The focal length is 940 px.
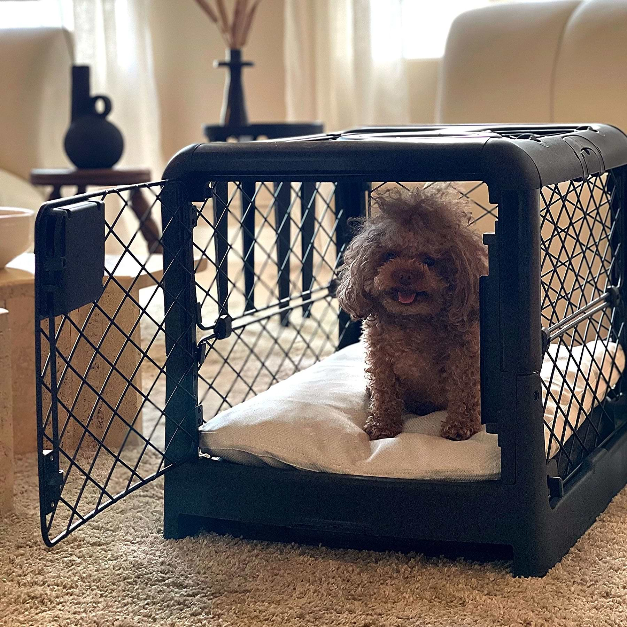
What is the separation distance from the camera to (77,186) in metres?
2.52

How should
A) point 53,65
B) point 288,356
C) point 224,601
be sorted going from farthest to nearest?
point 53,65
point 288,356
point 224,601

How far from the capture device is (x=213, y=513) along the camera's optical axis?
112 centimetres

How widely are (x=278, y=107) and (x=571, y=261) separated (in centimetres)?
240

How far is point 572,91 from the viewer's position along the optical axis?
199cm

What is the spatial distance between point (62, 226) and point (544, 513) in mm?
590

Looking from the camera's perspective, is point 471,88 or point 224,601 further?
point 471,88

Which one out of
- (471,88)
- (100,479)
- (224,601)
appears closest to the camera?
(224,601)

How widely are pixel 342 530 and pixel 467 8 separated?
7.81 feet

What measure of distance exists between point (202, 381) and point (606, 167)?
1.00 metres

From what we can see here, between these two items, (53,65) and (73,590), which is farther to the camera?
(53,65)

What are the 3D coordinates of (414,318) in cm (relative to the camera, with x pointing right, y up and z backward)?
(13, -1, -117)

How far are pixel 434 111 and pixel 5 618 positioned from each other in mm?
2459

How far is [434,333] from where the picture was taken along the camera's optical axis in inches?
45.8

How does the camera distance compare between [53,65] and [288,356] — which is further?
[53,65]

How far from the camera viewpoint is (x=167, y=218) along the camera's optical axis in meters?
1.10

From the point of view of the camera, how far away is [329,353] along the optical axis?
2117 mm

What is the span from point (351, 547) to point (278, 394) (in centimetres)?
22

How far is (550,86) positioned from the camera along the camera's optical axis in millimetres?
2039

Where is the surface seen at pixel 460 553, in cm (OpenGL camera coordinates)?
(17, -28, -108)

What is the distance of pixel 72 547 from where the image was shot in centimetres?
114

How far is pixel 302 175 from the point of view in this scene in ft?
3.46

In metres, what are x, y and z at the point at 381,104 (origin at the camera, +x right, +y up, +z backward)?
(0.22, 0.67, -2.99)
